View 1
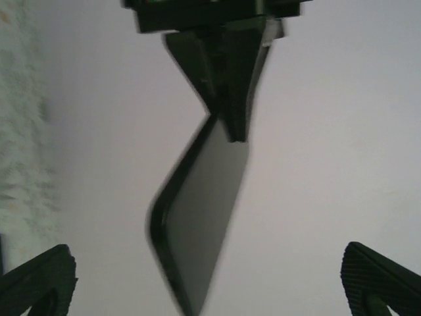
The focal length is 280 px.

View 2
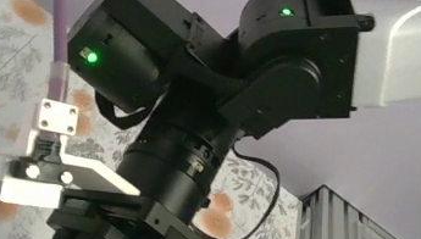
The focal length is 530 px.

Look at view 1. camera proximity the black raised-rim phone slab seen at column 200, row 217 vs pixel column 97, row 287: the black raised-rim phone slab seen at column 200, row 217
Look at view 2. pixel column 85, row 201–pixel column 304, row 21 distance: 15 cm
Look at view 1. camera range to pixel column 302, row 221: 59 cm
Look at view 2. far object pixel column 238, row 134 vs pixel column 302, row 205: pixel column 302, row 205
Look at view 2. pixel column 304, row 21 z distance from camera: 29 cm
